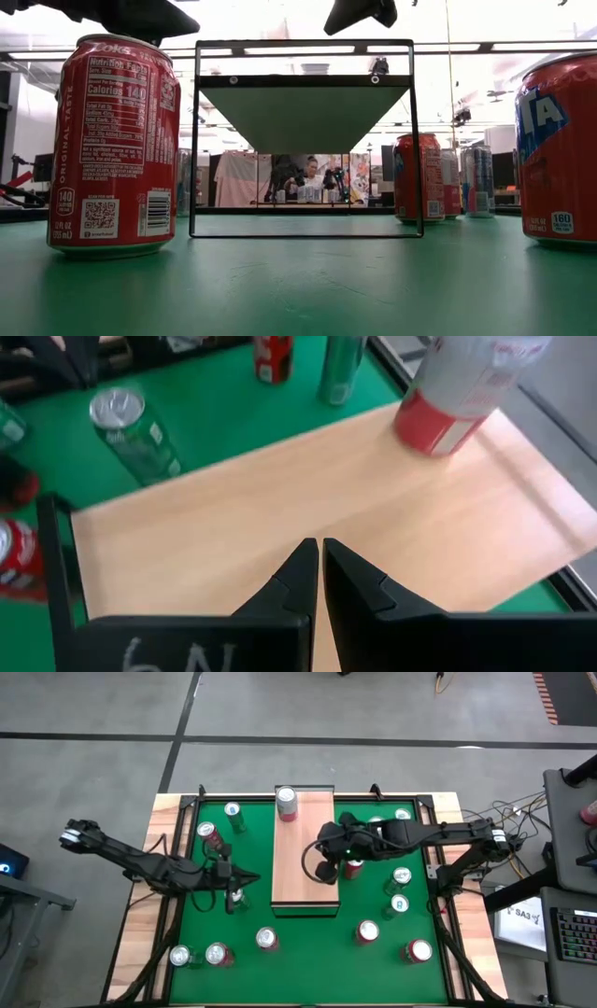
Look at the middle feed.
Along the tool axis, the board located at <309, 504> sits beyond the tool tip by 14.4 centimetres.
